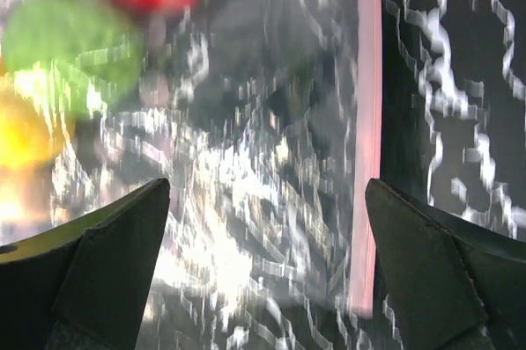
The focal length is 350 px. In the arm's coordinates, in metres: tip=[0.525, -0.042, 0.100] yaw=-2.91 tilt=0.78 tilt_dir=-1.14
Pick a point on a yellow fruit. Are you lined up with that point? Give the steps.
Yellow fruit: at (23, 138)
Spot straight below the gripper: (292, 157)
Gap right in the picture ≈ -0.163 m
Gap up in the picture ≈ 0.016 m
Picture right, in the arm's axes = (cos(yaw), sin(yaw)) = (cos(-2.91), sin(-2.91)) = (-0.973, -0.230)
Picture up, in the arm's axes = (-sin(yaw), cos(yaw)) = (0.230, -0.973)
Move = gap right × picture right + gap up × picture up = -0.163 × (-0.973, -0.230) + 0.016 × (0.230, -0.973) = (0.162, 0.022) m
Goal = tip + move = (0.525, -0.042) + (0.162, 0.022) = (0.687, -0.020) m
Length of the move = √(0.162² + 0.022²) = 0.163 m
Lined up (within 0.02 m)? 0.163 ≥ 0.02, so no
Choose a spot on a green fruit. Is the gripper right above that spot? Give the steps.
Green fruit: at (71, 50)
Spot straight below the gripper: (292, 157)
Gap right in the picture ≈ -0.108 m
Gap up in the picture ≈ 0.065 m
Picture right, in the arm's axes = (cos(yaw), sin(yaw)) = (cos(-2.91), sin(-2.91)) = (-0.973, -0.230)
Picture up, in the arm's axes = (-sin(yaw), cos(yaw)) = (0.230, -0.973)
Move = gap right × picture right + gap up × picture up = -0.108 × (-0.973, -0.230) + 0.065 × (0.230, -0.973) = (0.120, -0.038) m
Goal = tip + move = (0.525, -0.042) + (0.120, -0.038) = (0.645, -0.080) m
Length of the move = √(0.120² + (-0.038)²) = 0.126 m
Lined up (within 0.02 m)? 0.126 ≥ 0.02, so no
